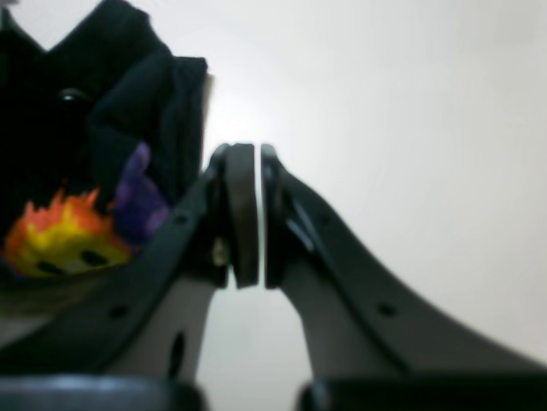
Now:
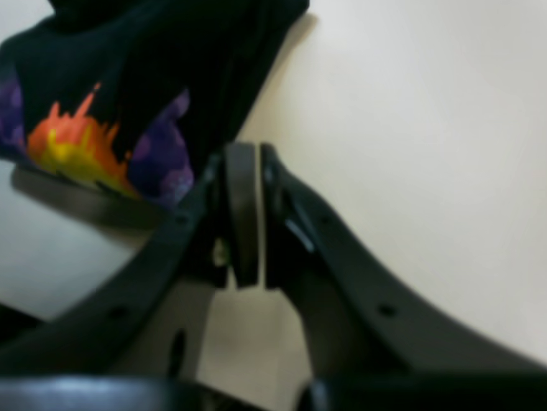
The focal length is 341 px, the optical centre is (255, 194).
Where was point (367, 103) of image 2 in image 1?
[355, 211]
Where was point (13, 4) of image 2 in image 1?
hidden
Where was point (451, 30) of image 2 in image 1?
[434, 145]
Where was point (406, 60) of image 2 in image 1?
[392, 171]
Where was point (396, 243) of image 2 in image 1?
hidden
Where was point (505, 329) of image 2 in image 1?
out of view
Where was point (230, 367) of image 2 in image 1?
out of view
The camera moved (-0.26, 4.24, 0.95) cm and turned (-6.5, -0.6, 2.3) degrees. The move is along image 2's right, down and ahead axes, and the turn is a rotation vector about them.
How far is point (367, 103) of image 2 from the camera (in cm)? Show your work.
Same point in image 1: (355, 211)
Lens distortion: small
Corrected for the turn = (355, 211) rotated by (6.5, 0.6, -2.3) degrees = (359, 168)
Shift in y = 168 - 103 = 65 px
Pixels from centre = 168 - 194 = -26 px
Depth = (focal length × move down - pixels from centre × move ahead) / shift = (341 × 4.24 - (-26) × 0.95) / 65 = (1445.84 - (-24.7)) / 65 = 1470.54 / 65 = 22.6 cm
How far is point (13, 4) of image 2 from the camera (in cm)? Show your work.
Same point in image 1: hidden, so can't triangulate
Depth ≈ 33.4 cm
